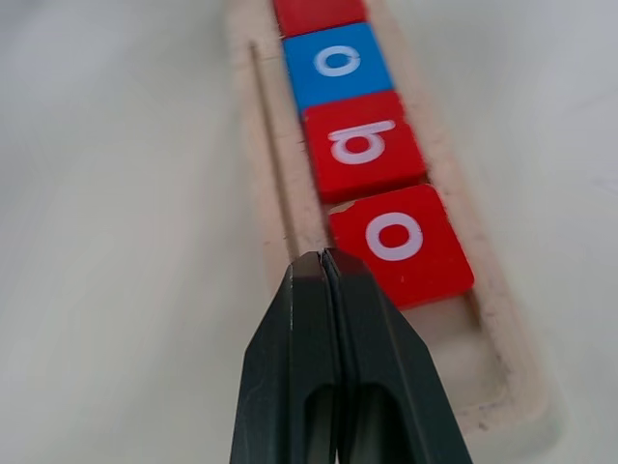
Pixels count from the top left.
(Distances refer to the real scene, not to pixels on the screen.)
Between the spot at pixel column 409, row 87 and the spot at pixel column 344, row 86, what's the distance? About 2.2cm.
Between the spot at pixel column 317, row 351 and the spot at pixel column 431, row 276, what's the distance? About 4.5cm.
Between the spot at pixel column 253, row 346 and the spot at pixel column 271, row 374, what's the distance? About 1.1cm.
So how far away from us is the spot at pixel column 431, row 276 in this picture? About 9.3cm.
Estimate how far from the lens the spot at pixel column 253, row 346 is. About 6.9cm.
